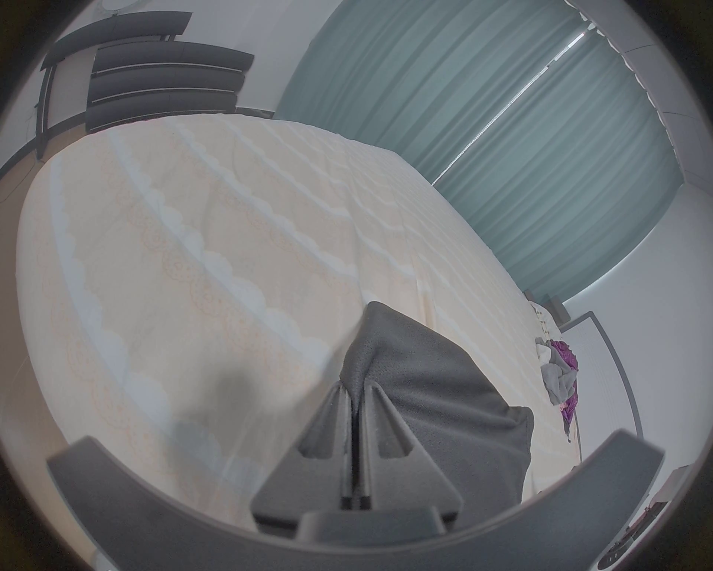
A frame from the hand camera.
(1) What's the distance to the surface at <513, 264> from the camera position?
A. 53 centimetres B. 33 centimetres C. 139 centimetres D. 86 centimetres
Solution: C
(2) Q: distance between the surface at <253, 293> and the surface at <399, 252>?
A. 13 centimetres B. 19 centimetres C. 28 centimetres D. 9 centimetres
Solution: B
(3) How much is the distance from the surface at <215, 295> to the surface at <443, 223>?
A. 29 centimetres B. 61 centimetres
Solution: B
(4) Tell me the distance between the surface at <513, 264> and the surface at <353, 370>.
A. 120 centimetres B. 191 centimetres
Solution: B
